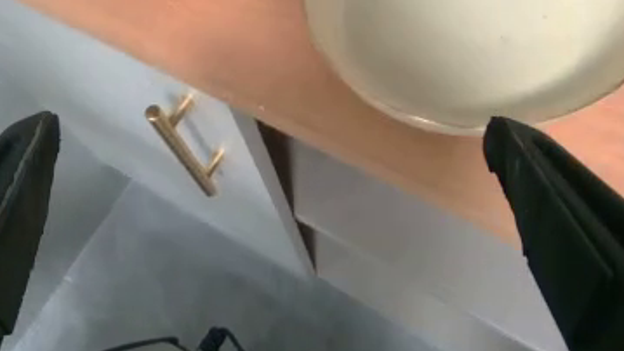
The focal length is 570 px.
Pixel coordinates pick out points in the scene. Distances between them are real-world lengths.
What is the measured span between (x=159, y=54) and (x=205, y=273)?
0.782 metres

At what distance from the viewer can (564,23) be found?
25.7 cm

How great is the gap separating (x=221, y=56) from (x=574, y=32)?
0.505ft

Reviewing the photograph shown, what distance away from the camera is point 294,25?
263 millimetres

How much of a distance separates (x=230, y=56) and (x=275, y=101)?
33 millimetres

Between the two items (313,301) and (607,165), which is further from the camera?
(313,301)

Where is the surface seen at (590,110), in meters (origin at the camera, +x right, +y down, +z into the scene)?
(0.108, -0.026, 0.238)

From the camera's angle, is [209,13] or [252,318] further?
[252,318]

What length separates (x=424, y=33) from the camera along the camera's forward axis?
25.9 cm

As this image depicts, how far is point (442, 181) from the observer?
0.234m

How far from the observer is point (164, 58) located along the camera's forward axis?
269 mm

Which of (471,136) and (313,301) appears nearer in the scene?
(471,136)

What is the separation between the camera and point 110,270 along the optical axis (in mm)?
1033

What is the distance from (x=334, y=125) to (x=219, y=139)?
172 millimetres

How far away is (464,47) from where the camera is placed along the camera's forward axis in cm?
25.9

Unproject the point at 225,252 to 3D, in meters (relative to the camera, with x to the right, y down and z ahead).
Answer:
(-0.158, 0.138, 1.013)

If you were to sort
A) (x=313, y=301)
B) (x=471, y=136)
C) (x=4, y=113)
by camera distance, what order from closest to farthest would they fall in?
1. (x=471, y=136)
2. (x=4, y=113)
3. (x=313, y=301)

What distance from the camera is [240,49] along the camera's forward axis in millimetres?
262

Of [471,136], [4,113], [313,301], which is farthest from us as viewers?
[313,301]

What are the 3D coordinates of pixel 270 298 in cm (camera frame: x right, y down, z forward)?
(-7.5, 20.9, 98.4)

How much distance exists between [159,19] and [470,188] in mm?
166

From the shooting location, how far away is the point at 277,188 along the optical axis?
19.40 inches

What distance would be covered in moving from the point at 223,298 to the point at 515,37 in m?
0.822
